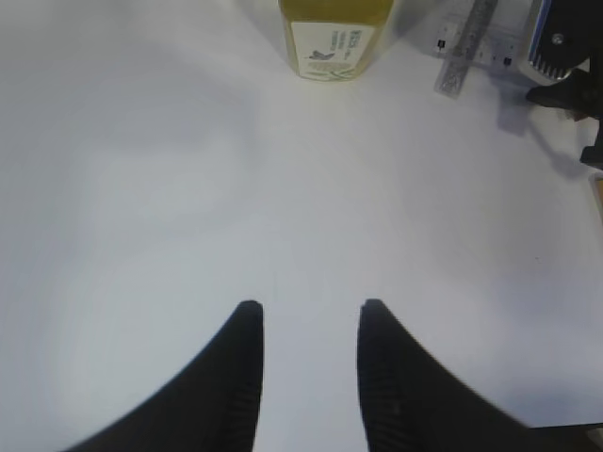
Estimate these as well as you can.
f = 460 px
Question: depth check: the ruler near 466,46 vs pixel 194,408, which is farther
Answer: The ruler near 466,46, by depth.

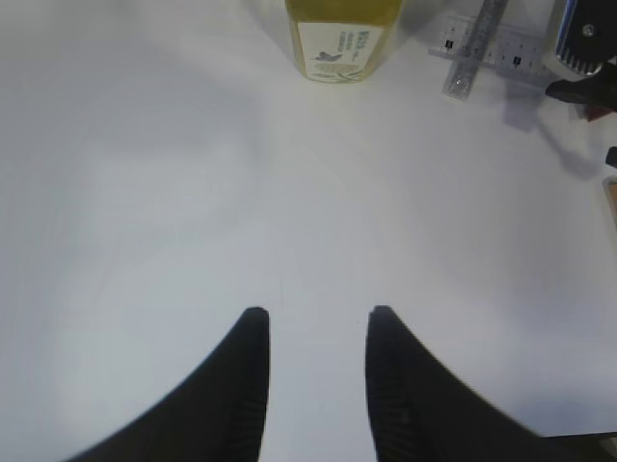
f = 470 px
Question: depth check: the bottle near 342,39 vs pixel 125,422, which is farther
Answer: Pixel 125,422, by depth.

